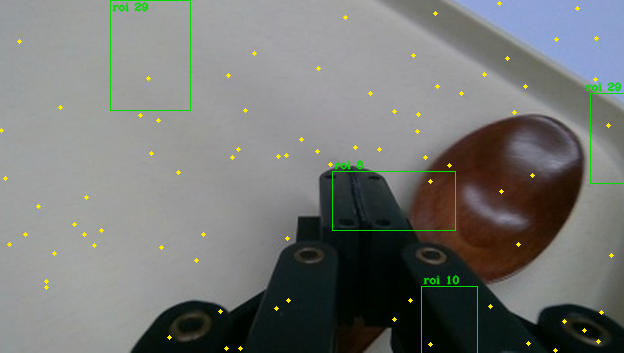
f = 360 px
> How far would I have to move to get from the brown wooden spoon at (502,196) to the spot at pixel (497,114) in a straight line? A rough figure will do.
4 cm
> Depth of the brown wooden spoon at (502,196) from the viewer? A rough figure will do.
11 cm
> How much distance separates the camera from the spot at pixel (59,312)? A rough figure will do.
10 cm
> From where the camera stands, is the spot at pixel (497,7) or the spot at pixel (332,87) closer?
The spot at pixel (332,87)
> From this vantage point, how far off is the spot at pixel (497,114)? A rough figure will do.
14 cm
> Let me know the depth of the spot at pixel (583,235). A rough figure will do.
12 cm
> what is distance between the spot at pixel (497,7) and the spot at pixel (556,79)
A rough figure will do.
5 cm
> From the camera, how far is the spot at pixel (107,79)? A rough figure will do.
13 cm
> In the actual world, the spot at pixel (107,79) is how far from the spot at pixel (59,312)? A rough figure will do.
8 cm
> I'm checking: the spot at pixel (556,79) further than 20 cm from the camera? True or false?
False
